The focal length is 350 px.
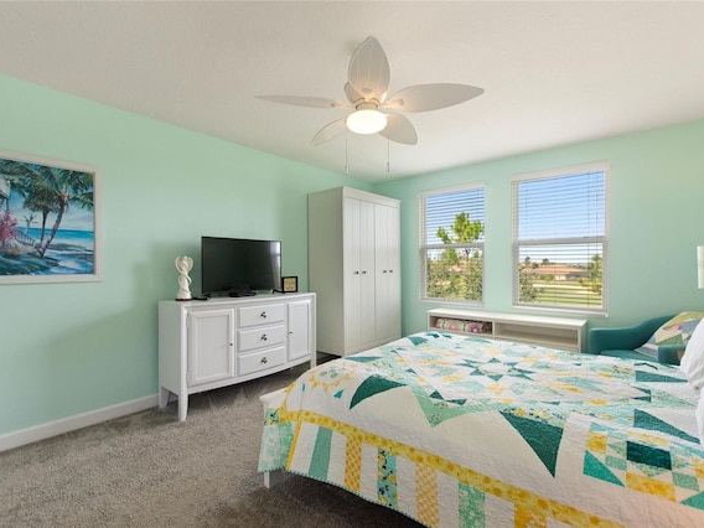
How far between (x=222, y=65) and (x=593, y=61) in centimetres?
224

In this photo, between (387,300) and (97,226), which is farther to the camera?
(387,300)

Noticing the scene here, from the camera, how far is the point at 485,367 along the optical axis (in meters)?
1.94

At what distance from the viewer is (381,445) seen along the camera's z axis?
147cm

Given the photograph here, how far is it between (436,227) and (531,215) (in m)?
1.15

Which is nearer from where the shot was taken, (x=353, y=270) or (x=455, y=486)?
(x=455, y=486)

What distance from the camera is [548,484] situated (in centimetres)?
111

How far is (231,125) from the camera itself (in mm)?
3018

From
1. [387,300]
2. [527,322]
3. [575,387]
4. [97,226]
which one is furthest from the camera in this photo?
[387,300]

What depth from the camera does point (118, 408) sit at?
268 cm

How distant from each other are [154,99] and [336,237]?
86.3 inches

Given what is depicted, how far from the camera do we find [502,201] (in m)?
4.10

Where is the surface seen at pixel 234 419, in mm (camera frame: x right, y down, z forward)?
(-912, 1206, 2659)

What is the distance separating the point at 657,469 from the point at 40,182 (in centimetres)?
350

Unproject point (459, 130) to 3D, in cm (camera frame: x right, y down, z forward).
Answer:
(98, -122, 319)

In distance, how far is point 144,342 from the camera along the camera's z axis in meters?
2.85

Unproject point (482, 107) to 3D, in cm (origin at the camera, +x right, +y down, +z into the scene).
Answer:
(101, -122, 271)

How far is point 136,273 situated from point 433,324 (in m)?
3.25

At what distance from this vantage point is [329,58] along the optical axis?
6.67 ft

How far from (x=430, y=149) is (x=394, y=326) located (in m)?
2.37

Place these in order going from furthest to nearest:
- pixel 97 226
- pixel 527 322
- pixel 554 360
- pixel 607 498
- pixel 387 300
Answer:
pixel 387 300, pixel 527 322, pixel 97 226, pixel 554 360, pixel 607 498

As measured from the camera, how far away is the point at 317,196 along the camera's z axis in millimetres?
4221

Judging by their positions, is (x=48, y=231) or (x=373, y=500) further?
(x=48, y=231)
